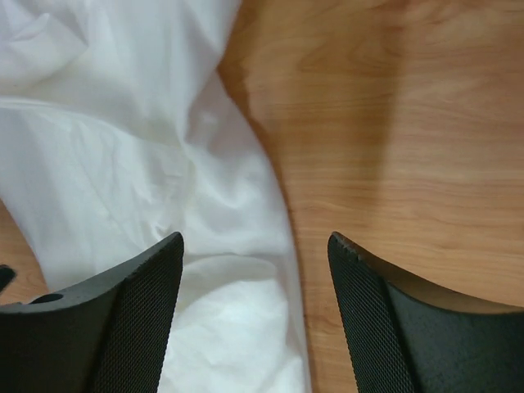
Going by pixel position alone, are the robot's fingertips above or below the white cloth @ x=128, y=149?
below

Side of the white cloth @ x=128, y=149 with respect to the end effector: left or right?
left

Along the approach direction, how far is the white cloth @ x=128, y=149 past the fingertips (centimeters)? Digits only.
7.6

